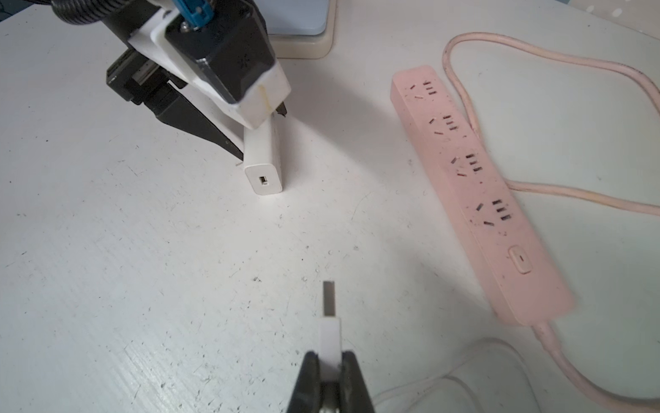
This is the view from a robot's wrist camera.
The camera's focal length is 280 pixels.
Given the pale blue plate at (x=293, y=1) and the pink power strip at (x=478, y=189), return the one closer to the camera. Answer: The pink power strip, I think.
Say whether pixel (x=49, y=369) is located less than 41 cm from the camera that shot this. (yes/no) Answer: yes
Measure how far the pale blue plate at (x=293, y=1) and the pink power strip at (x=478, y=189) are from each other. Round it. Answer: roughly 28 cm
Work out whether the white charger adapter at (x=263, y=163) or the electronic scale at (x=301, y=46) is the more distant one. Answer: It's the electronic scale.
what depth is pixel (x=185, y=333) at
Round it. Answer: Its depth is about 22 cm.
